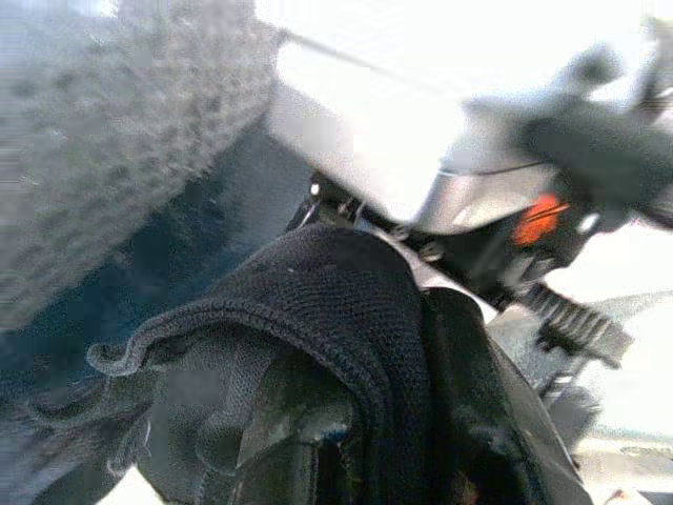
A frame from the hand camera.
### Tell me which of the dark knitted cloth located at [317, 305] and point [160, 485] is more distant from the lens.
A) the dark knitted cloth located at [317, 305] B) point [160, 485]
B)

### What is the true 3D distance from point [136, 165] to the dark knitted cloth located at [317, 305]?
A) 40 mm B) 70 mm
B)

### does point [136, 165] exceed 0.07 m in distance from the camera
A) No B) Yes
B)

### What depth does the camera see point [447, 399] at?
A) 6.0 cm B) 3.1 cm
A)

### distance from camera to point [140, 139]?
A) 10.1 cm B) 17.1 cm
A)

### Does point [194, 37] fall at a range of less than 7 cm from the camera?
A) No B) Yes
A)

